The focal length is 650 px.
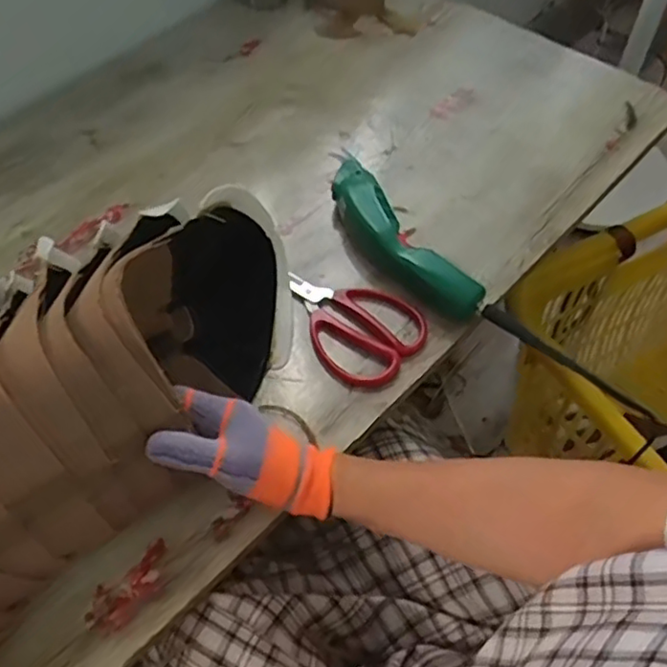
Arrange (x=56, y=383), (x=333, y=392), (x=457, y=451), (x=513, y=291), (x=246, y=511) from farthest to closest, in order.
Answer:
(x=457, y=451), (x=513, y=291), (x=333, y=392), (x=246, y=511), (x=56, y=383)

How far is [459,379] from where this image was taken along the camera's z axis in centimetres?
114.6

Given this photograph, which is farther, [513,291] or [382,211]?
[513,291]

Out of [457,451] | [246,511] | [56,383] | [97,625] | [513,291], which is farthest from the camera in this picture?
[457,451]

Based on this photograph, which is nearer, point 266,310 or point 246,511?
point 246,511

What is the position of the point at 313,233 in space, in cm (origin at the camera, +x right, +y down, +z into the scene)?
(-2.1, -10.5, 68.7)

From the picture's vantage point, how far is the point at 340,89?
2.658ft

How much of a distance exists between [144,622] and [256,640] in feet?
0.268

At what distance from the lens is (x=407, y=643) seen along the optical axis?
516 millimetres

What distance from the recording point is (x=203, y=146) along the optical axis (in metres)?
0.766

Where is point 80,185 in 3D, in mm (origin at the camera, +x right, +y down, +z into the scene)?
(-291, -171, 744)

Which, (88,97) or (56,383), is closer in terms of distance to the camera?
(56,383)

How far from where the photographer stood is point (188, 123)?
789mm

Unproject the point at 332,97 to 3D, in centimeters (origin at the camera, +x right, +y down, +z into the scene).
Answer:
(-0.1, -29.3, 80.6)

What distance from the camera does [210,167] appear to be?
74.7 cm

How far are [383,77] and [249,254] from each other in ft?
1.259

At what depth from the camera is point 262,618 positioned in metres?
0.471

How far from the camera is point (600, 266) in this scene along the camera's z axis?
86.9 centimetres

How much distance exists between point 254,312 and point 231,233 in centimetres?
7.3

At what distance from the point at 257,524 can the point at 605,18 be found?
60.50 inches

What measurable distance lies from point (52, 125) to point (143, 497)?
534 mm

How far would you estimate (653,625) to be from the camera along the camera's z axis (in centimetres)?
26.6

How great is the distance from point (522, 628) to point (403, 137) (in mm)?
569
